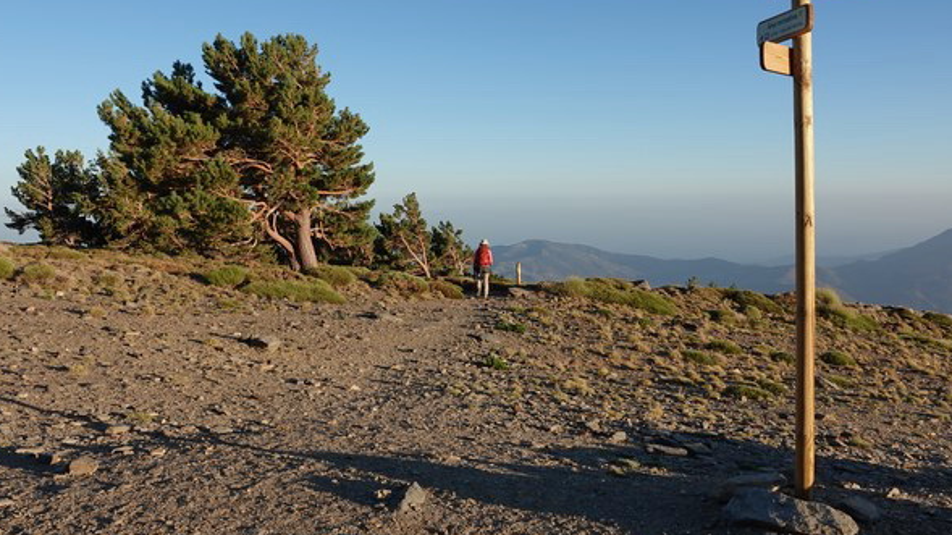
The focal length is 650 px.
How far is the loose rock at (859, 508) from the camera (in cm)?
560.5
